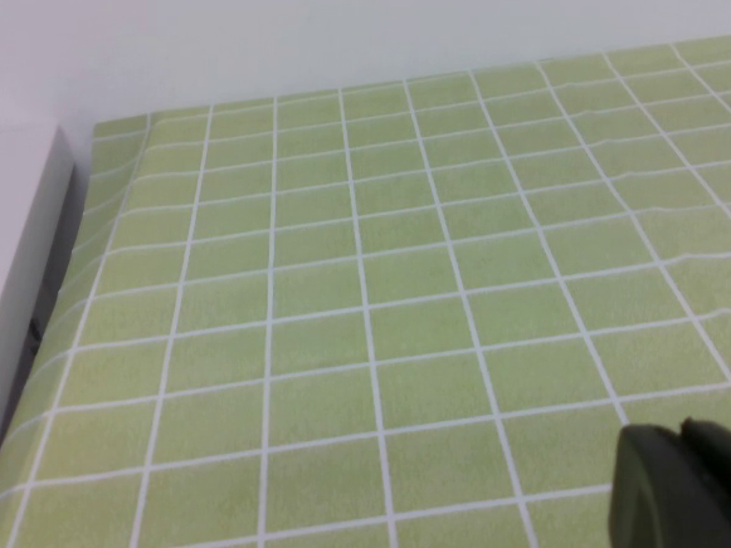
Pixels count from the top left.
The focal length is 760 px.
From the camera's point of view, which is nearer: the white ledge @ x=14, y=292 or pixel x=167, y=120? the white ledge @ x=14, y=292
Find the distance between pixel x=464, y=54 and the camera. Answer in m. 0.612 m
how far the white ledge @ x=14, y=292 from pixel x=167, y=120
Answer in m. 0.205 m
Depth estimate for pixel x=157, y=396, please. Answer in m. 0.395 m
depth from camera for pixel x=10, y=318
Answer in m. 0.476 m
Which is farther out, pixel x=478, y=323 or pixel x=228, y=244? pixel x=228, y=244
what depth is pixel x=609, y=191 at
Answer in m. 0.484 m
